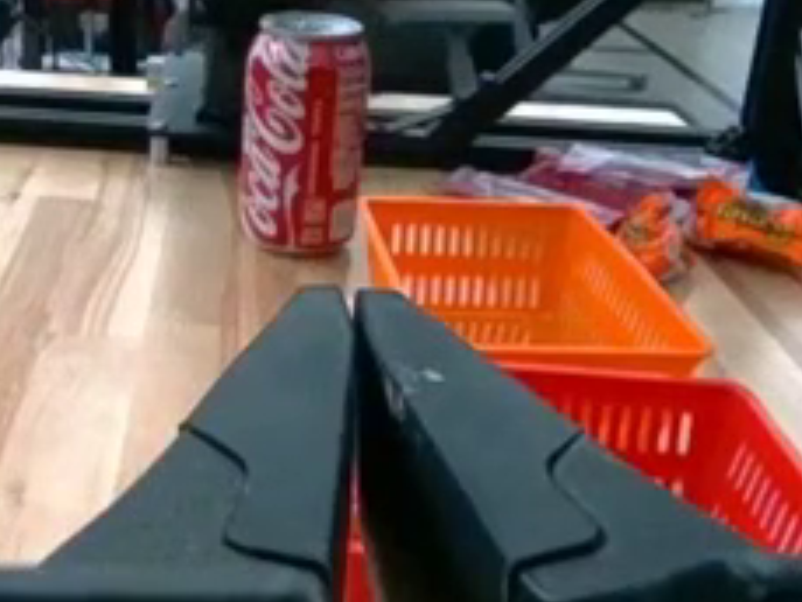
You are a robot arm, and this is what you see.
Do you know how wide the red can at column 306, row 82 is? A rough figure will do. Say it as you would aloud.
Six centimetres.

Figure out the length of the red can at column 306, row 82. A rough figure will do. Say it as you would aloud.
Thirteen centimetres.

